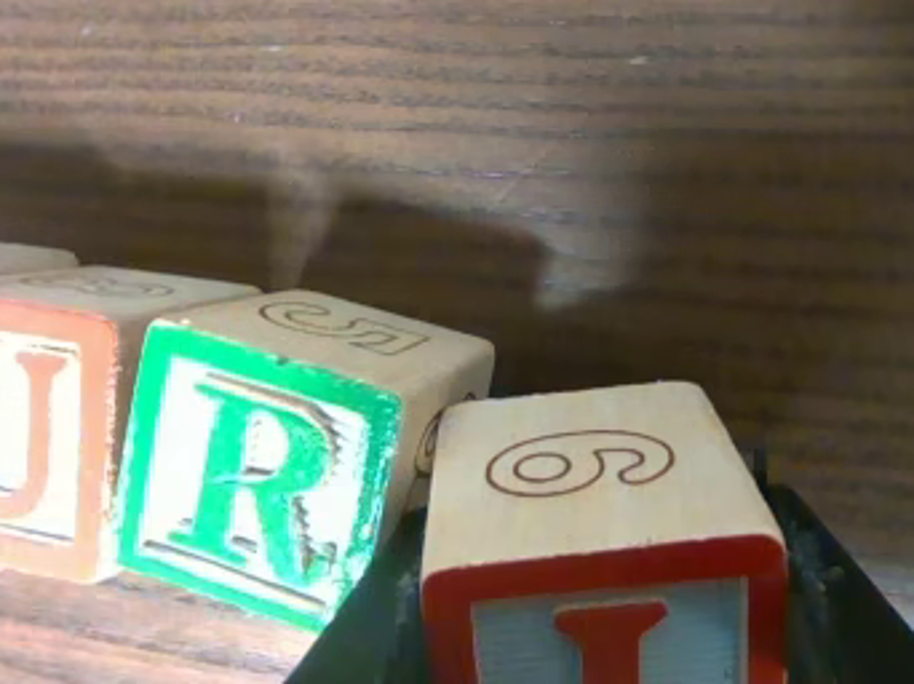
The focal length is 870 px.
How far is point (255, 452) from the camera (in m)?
0.088
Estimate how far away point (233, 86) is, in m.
0.119
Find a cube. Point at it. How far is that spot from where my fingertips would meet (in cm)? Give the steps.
Where the fingertips would meet: pixel (578, 582), depth ≈ 9.5 cm
Cube: pixel (602, 549), depth ≈ 7.1 cm
Ahead = object depth - fingertip depth = 7.1 - 9.5 = -2.4 cm
Right of the fingertips ≈ 0.2 cm
Down from the fingertips ≈ -1.2 cm
Distance = sqrt(ahead^2 + right^2 + down^2) = sqrt((-2.4)^2 + 0.2^2 + (-1.2)^2) = 2.7 cm
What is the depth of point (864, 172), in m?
0.103
